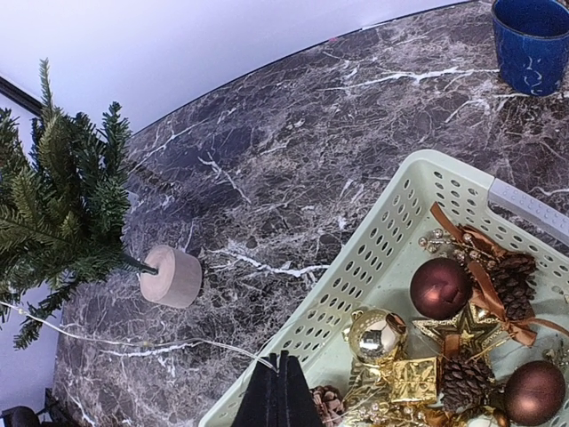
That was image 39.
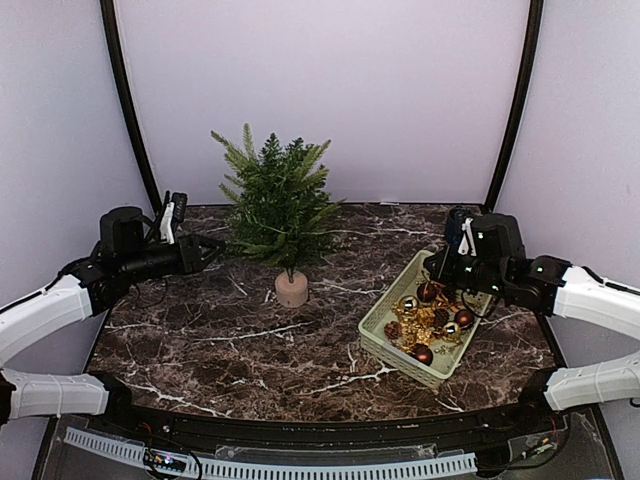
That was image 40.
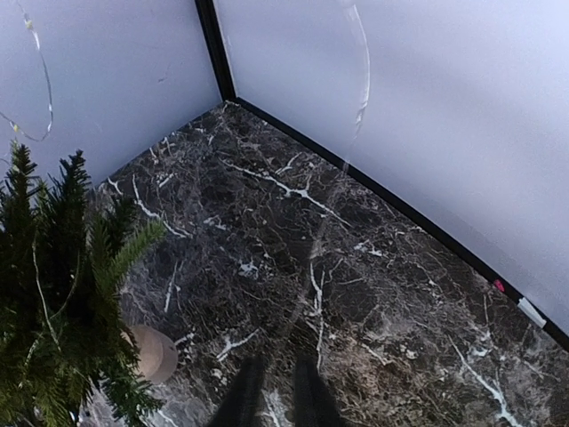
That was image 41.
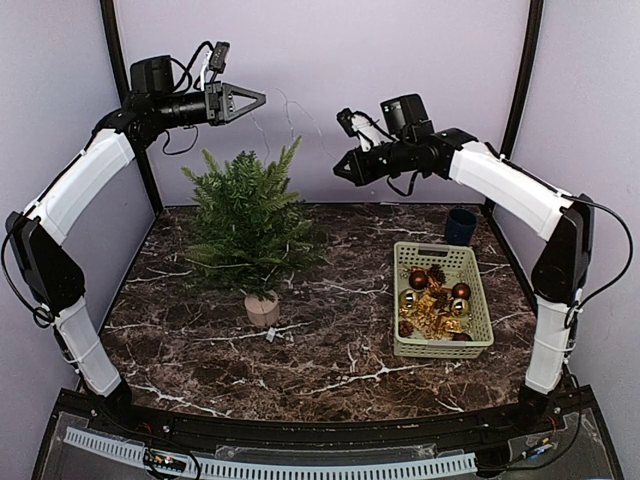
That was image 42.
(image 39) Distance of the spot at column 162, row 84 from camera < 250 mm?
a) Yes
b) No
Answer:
b) No
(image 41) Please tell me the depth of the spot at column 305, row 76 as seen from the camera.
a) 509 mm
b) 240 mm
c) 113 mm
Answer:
a) 509 mm
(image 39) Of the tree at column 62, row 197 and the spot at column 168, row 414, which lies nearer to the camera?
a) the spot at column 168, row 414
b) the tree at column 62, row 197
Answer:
b) the tree at column 62, row 197
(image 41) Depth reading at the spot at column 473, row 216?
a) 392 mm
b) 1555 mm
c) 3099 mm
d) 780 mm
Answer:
a) 392 mm
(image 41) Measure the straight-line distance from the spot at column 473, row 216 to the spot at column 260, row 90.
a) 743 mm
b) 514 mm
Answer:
b) 514 mm
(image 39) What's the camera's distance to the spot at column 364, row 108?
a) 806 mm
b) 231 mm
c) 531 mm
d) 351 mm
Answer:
d) 351 mm
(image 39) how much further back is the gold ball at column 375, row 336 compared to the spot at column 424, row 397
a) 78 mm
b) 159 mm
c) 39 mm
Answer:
c) 39 mm
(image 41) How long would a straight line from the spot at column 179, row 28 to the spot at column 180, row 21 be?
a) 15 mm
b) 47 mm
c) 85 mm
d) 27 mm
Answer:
a) 15 mm
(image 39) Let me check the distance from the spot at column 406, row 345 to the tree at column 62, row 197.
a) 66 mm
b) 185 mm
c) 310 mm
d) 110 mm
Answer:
c) 310 mm
